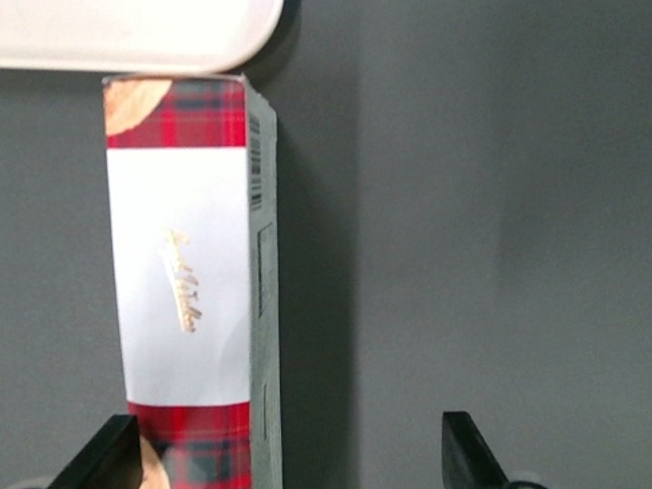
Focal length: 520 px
**Question:** Camera-to-surface at x=30, y=288 range?
**Answer:** 23.8 cm

**Question:** Distance of the box at x=190, y=307 from the lens?
**Answer:** 14.7 cm

**Question:** If I'm looking through this camera, how far away is the surface at x=421, y=284?
**Answer:** 22.8 cm

**Question:** How far does the surface at x=607, y=378 lie from the point of view of this shot?
**Answer:** 23.0 cm

**Question:** In this picture, how far from the camera is the surface at x=103, y=138?
**Answer:** 22.7 cm

**Question:** Tell me how far into the scene the surface at x=15, y=397 sits, measured from the camera.
**Answer:** 24.6 cm

**Question:** Depth of the surface at x=431, y=208 from the viewer?
**Answer:** 22.4 cm

**Question:** Tell me how far into the scene the surface at x=500, y=134 sits, measured from the camera.
**Answer:** 21.8 cm

